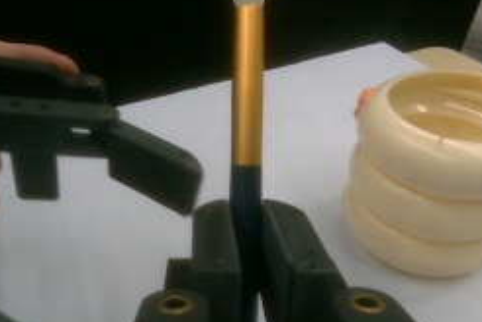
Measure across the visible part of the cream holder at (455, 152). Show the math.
Real span ≈ 12.4 cm
Edge pixels: (435, 275), (468, 73)
Span in the image = √((468 − 435)² + (275 − 73)²) = 205 px
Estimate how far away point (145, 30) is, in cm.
79.4
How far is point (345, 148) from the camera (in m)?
0.371
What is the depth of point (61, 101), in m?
0.166
